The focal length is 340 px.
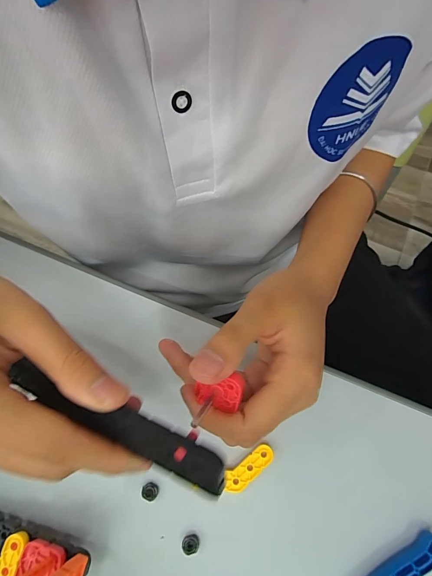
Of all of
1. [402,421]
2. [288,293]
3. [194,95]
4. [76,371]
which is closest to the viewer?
[76,371]

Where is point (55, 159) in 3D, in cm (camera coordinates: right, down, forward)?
(-8.7, -7.0, 18.3)

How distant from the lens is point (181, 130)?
18.9cm

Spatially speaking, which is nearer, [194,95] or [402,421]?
[194,95]

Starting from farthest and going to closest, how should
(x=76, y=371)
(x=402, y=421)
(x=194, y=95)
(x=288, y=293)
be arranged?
(x=402, y=421), (x=288, y=293), (x=194, y=95), (x=76, y=371)

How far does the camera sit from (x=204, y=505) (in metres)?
0.225

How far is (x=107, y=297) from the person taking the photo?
0.278 m

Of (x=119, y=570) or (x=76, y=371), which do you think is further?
(x=119, y=570)

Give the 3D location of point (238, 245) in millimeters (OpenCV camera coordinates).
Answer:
(20, -37, 293)

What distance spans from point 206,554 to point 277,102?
278 millimetres

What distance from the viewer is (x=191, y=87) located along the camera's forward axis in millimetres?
174

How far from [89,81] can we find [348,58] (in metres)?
0.130

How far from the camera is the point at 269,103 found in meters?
0.186

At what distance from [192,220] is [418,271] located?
25.59 inches

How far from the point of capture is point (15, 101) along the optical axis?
15.9 centimetres

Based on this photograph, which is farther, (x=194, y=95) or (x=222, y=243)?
(x=222, y=243)

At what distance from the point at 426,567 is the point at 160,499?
0.546 ft

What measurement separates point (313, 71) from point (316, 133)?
0.036 meters

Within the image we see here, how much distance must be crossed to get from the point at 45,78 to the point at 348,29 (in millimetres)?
146

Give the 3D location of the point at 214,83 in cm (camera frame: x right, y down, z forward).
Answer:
(-0.1, -10.6, 17.4)

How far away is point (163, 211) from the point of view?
22.7cm

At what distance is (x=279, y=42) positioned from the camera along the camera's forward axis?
165mm

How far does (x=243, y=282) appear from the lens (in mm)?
361
